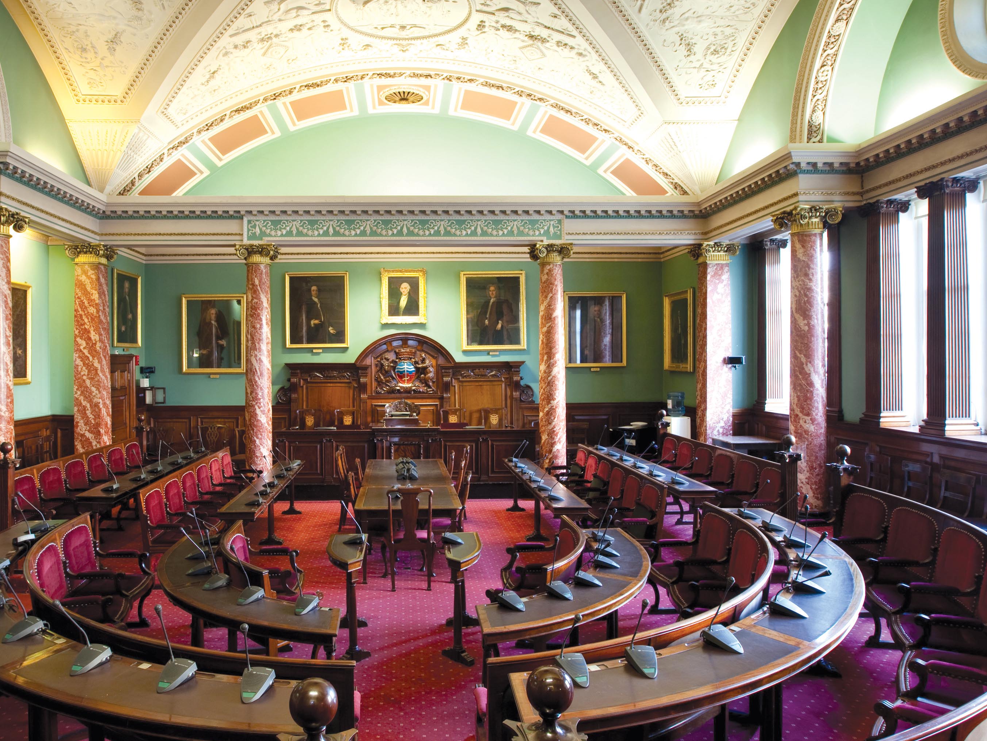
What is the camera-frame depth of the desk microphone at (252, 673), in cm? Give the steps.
Edges: (246, 623), (247, 704)
Real size across the line of sight ≈ 36.5 cm
Size in the image = sqrt((247 - 246)^2 + (704 - 623)^2) = 81 px
Focal length ≈ 640 px
Distance = focal length * real size / size in the image = 640 * 36.5 / 81 = 288.4 cm
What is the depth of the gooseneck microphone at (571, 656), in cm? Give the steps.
Edges: (575, 615), (585, 687)
Real size across the line of sight ≈ 33.8 cm
Size in the image = sqrt((585 - 575)^2 + (687 - 615)^2) = 73 px
Distance = focal length * real size / size in the image = 640 * 33.8 / 73 = 296.3 cm
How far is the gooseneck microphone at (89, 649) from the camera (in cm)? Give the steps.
Edges: (60, 600), (76, 675)
Real size across the line of sight ≈ 37.5 cm
Size in the image = sqrt((76 - 60)^2 + (675 - 600)^2) = 77 px
Distance = focal length * real size / size in the image = 640 * 37.5 / 77 = 311.7 cm
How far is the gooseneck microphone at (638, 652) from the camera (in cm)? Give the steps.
Edges: (642, 601), (654, 678)
Real size across the line of sight ≈ 37.2 cm
Size in the image = sqrt((654 - 642)^2 + (678 - 601)^2) = 78 px
Distance = focal length * real size / size in the image = 640 * 37.2 / 78 = 305.2 cm
